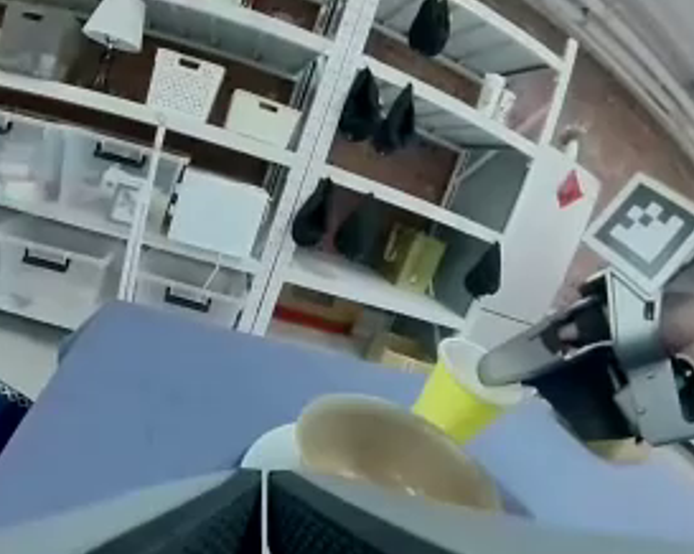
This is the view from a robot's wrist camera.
how far behind the bowl located at <397, 451>, depth-wise, is the spot at <453, 288>? No need to be exact.
~6 ft
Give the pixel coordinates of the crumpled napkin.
The camera can't see the crumpled napkin from here.
